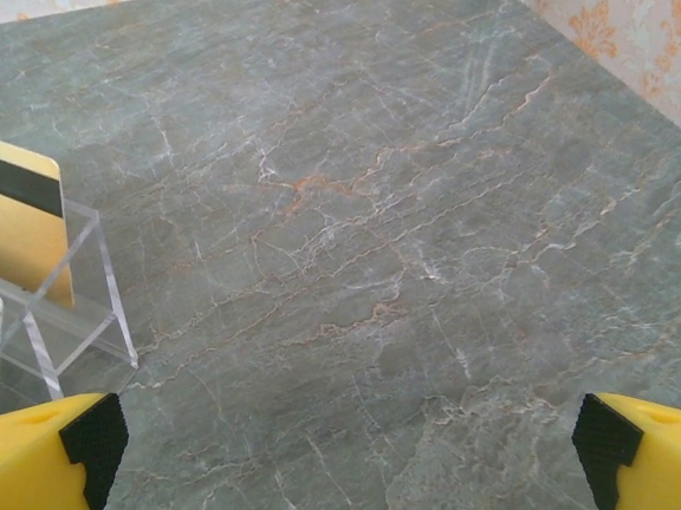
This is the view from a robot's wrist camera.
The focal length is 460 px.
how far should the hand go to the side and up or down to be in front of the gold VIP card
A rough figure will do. 11 centimetres to the left and 1 centimetre up
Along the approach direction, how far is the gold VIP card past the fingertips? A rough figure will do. around 7 centimetres
